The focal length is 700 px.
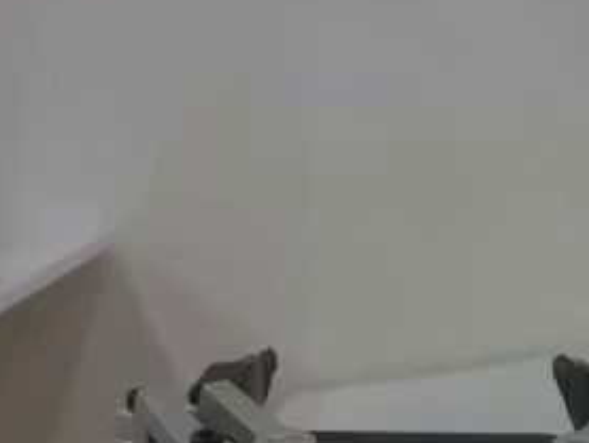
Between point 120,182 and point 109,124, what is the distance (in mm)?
61

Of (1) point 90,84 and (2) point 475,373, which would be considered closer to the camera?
(2) point 475,373

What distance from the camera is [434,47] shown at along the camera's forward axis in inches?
25.84

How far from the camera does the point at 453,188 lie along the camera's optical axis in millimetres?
681

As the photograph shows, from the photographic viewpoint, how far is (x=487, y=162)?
667mm

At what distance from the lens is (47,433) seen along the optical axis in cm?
87.9

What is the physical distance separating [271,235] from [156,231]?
127 millimetres

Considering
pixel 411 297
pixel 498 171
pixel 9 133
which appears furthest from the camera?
pixel 9 133

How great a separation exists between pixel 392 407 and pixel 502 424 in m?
0.12

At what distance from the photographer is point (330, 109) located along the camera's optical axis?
2.284 ft

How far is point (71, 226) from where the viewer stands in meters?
0.80

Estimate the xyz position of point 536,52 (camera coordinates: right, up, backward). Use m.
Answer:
(0.229, 0.159, -0.633)

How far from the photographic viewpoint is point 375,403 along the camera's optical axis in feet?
2.24

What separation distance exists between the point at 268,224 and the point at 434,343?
0.21 m

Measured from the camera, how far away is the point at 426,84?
666 mm

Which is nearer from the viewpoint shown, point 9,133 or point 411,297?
point 411,297

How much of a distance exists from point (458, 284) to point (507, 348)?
8.3 cm

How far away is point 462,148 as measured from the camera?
0.67 metres

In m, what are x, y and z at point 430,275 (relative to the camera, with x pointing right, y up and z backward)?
(0.141, -0.055, -0.707)

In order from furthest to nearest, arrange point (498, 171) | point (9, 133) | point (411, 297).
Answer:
point (9, 133) → point (411, 297) → point (498, 171)

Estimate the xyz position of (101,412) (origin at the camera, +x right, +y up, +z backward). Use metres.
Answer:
(-0.218, -0.219, -0.850)

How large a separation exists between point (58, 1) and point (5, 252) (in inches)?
10.80
